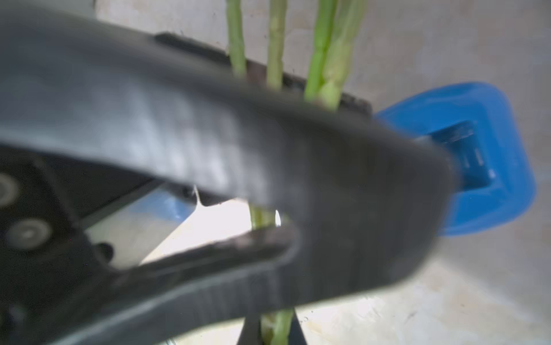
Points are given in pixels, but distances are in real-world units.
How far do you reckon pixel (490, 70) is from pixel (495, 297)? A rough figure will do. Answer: Approx. 11 centimetres.
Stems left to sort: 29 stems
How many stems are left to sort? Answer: There are 29 stems left to sort.
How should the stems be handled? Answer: Gently, without crushing them
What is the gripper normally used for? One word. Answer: Grasping
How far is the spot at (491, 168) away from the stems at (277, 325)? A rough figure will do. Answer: Approx. 9 centimetres.
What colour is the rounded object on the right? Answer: Bright blue
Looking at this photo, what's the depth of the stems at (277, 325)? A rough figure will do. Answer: Approx. 7 centimetres.
